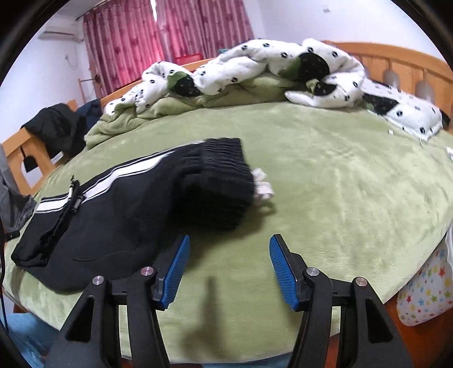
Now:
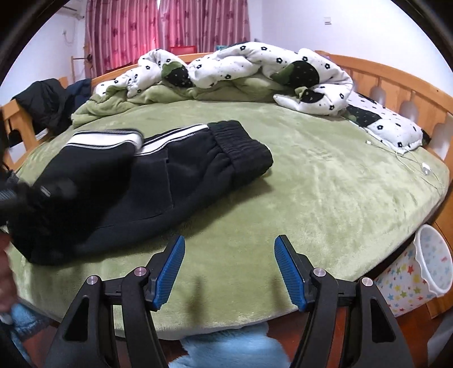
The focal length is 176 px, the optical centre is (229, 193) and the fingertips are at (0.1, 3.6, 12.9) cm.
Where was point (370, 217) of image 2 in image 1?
[401, 227]
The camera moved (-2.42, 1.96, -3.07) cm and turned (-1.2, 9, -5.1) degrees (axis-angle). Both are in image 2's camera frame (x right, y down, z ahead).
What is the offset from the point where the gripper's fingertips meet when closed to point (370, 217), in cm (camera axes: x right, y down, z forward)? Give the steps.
Match in image 1: (401, 227)
Lens distortion: too large to triangulate
Depth ~ 19.3 cm
Right of the camera ~ 20.5 cm
Down from the camera ~ 3.6 cm
Offset = (right, down, depth) - fingertips = (20.5, 3.6, 19.3) - (0.1, 3.6, 12.9) = (20.4, 0.0, 6.4) cm
If I closed now, would that point be between the fingertips? no
